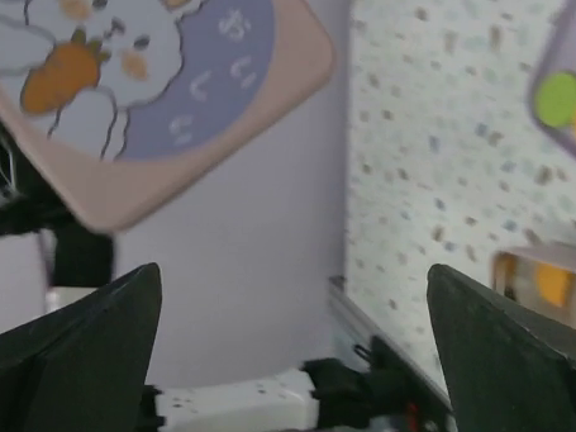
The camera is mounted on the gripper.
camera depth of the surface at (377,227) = 30.0 inches
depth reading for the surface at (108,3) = 10.6 inches
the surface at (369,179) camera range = 30.7 inches
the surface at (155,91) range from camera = 10.5 inches
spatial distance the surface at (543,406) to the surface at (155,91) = 9.5 inches
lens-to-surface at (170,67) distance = 10.6 inches
